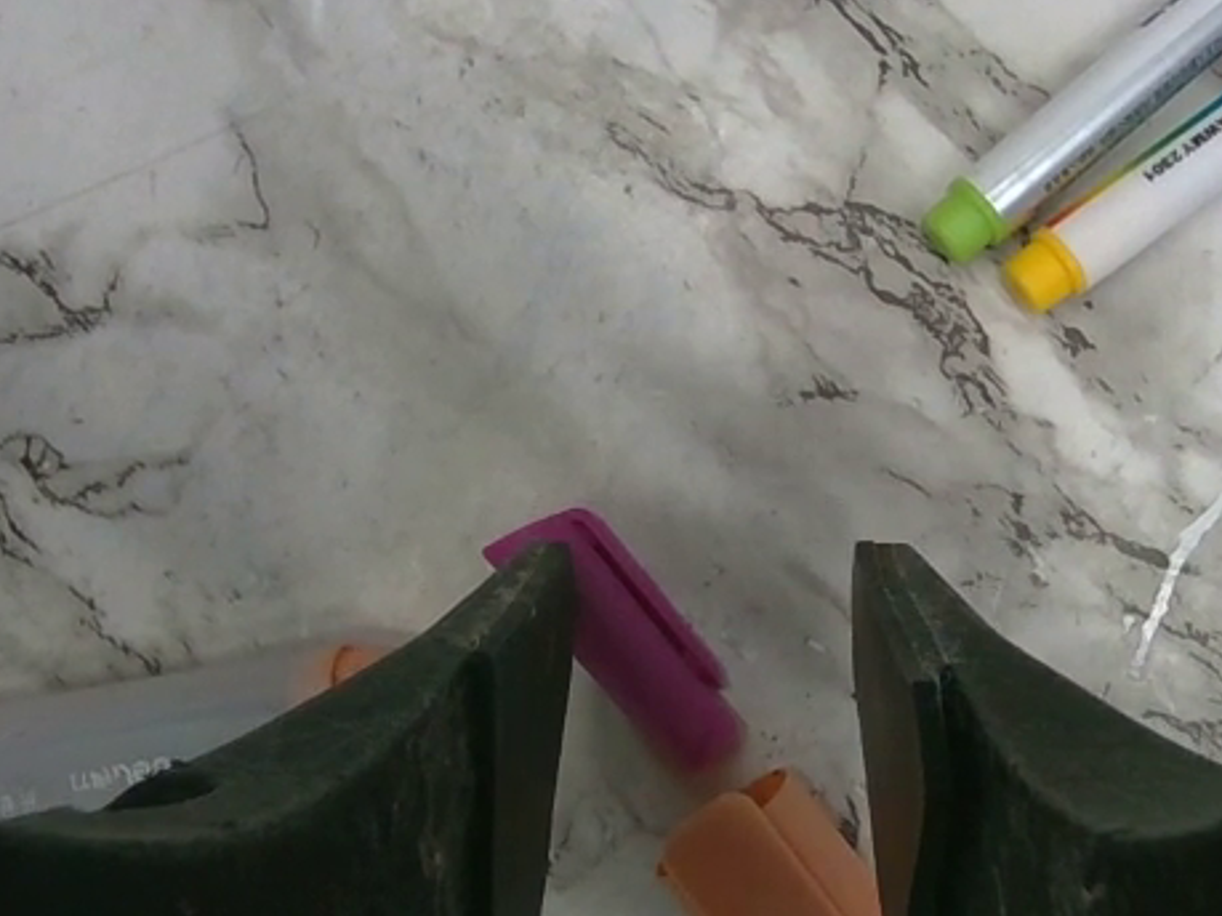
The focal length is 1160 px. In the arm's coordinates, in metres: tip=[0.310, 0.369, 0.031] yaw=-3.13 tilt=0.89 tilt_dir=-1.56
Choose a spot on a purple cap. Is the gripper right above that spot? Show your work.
Purple cap: at (640, 648)
Spot straight below the gripper: (721, 553)
Offset right in the image: about -0.011 m
Offset up in the image: about -0.012 m
Image right, in the arm's axes = (cos(yaw), sin(yaw)) = (cos(-3.13), sin(-3.13)) = (-1.000, -0.012)
Image up, in the arm's axes = (-sin(yaw), cos(yaw)) = (0.012, -1.000)
Move = offset right * image right + offset up * image up = -0.011 * (-1.000, -0.012) + (-0.012) * (0.012, -1.000) = (0.011, 0.012) m
Goal = tip + move = (0.310, 0.369) + (0.011, 0.012) = (0.321, 0.381) m
Length of the move = sqrt(0.011^2 + 0.012^2) = 0.016 m
Lined up (within 0.02 m)? 0.016 < 0.02, so yes
